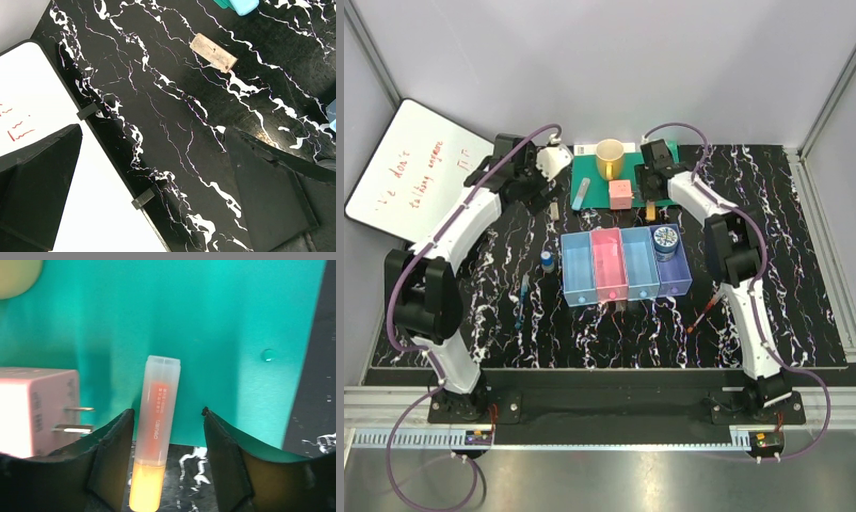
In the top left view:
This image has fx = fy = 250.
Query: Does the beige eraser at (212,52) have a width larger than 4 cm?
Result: No
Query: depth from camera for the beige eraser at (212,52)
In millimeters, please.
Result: About 289 mm from the camera.
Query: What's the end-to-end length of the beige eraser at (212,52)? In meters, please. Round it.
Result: It's 0.06 m long.
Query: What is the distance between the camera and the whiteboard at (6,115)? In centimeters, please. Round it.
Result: Estimated at 37 cm.
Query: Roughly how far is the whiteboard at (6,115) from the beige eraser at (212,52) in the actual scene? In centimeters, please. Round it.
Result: Roughly 31 cm in a straight line.
